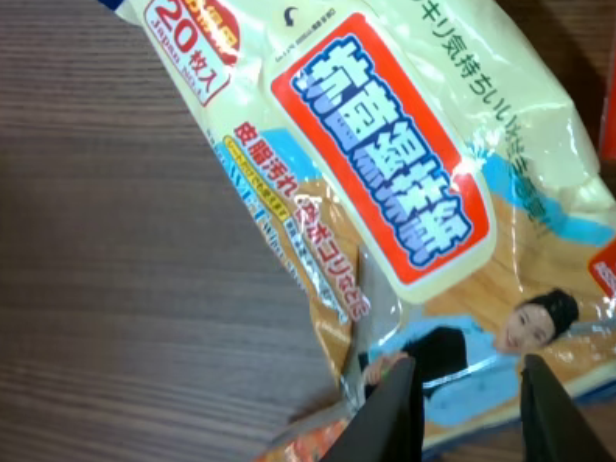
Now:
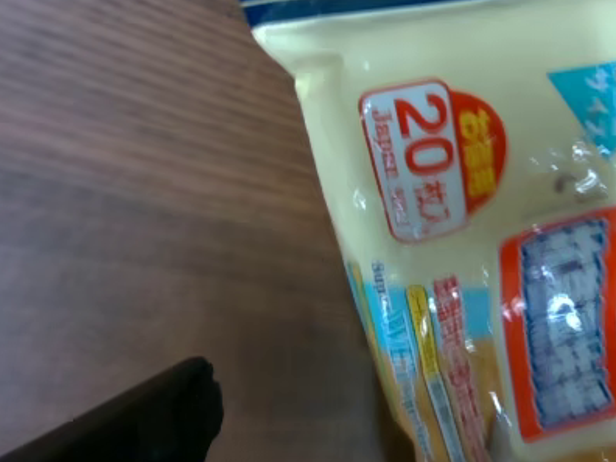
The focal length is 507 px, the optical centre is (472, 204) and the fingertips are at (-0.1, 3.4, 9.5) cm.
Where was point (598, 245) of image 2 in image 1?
[363, 61]
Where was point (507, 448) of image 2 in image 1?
[385, 287]
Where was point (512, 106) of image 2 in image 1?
out of view
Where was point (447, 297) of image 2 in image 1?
[252, 141]
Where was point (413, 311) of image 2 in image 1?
[235, 158]
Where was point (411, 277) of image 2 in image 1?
[220, 131]
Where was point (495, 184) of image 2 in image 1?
[235, 37]
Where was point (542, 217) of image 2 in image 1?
[292, 52]
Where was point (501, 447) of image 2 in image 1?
[376, 284]
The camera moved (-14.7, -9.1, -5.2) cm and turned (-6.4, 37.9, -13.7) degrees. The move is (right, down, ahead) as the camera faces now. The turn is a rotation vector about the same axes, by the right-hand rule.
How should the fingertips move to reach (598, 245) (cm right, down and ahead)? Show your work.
Same point in image 1: (363, 61)
Lens distortion: small
Without the rotation = (363, 61) rotated by (6.4, -37.9, 13.7) degrees = (-69, -182)
Parallax in x = -69 − 598 = -667 px
Pixels from centre = -69 − 472 = -541 px
Depth = (focal length × move right − pixels from centre × move ahead) ÷ parallax = (507 × (-14.7) − (-541) × (-5.2)) ÷ (-667) = (-7452.9 − 2813.2) ÷ (-667) = -10266.1 ÷ (-667) = 15.4 cm
Right of the camera = (x − centre x) × depth ÷ focal length = (598 − 472) × 15.4 ÷ 507 = 3.8 cm
Down from the camera = (y − centre y) × depth ÷ focal length = (245 − 204) × 15.4 ÷ 507 = 1.2 cm
Offset = (right, down, depth) − fingertips = (3.8, 1.2, 15.4) − (-0.1, 3.4, 9.5) = (3.9, -2.2, 5.9) cm
Between the fingers? no
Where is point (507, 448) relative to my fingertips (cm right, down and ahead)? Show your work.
Same point in image 1: (385, 287)
Lens distortion: small
Without the rotation = (385, 287) rotated by (6.4, -37.9, 13.7) degrees = (-98, 166)
Parallax in x = -98 − 507 = -605 px
Pixels from centre = -98 − 472 = -570 px
Depth = (focal length × move right − pixels from centre × move ahead) ÷ parallax = (507 × (-14.7) − (-570) × (-5.2)) ÷ (-605) = (-7452.9 − 2964) ÷ (-605) = -10416.9 ÷ (-605) = 17.2 cm
Right of the camera = (x − centre x) × depth ÷ focal length = (507 − 472) × 17.2 ÷ 507 = 1.2 cm
Down from the camera = (y − centre y) × depth ÷ focal length = (448 − 204) × 17.2 ÷ 507 = 8.3 cm
Offset = (right, down, depth) − fingertips = (1.2, 8.3, 17.2) − (-0.1, 3.4, 9.5) = (1.3, 4.9, 7.7) cm
Between the fingers? no
